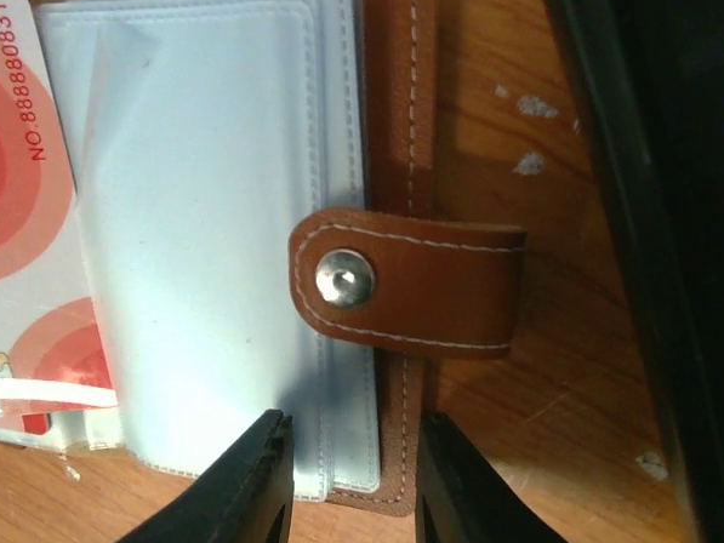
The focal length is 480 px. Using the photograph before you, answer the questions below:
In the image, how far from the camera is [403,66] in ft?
0.248

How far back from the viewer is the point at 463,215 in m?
0.084

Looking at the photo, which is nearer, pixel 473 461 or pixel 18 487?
pixel 473 461

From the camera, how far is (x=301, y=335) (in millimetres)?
87

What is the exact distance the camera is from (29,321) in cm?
9.9

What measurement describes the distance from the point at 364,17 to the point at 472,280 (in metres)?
0.044

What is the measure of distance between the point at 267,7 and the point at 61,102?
44 millimetres

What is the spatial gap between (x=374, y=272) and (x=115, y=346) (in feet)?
0.200

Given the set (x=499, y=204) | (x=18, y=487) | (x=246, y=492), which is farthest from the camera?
(x=18, y=487)

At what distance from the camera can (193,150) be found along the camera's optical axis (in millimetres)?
82

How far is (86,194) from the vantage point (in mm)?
89

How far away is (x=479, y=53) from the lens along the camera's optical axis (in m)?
0.076

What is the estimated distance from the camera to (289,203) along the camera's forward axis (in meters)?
0.081

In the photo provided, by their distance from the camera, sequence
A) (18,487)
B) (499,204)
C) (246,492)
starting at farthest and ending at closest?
(18,487) → (499,204) → (246,492)

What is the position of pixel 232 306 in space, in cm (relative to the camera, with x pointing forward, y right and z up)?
(8.9, -2.4, -0.6)

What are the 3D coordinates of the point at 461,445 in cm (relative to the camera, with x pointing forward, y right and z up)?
(7.5, 1.6, -2.7)

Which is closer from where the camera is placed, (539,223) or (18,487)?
(539,223)

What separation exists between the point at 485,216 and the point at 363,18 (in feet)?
0.124

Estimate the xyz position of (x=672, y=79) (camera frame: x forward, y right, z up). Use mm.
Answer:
(68, 45, 28)

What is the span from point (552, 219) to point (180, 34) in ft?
0.227

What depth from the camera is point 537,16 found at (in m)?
0.073

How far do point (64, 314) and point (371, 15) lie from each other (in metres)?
0.084
